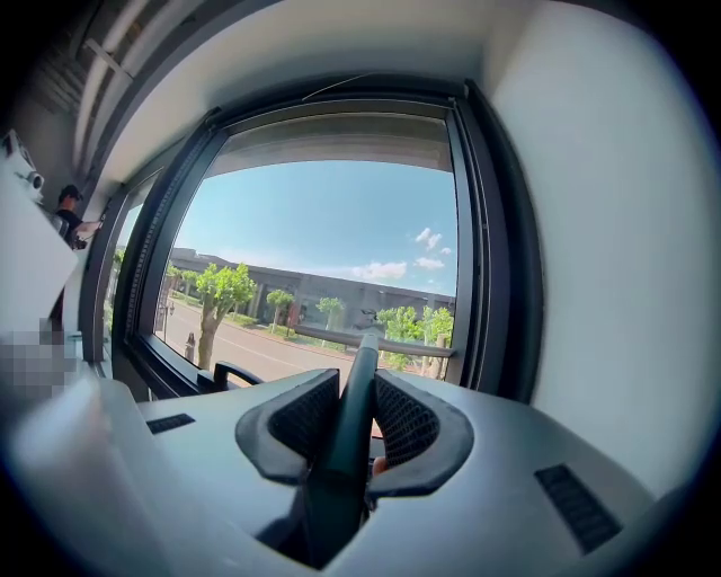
Find a handle. Give the pixel, then the depth in m.
Answer:
x=356, y=388, 0.099 m
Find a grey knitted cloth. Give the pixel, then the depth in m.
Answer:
There isn't a grey knitted cloth in this view.
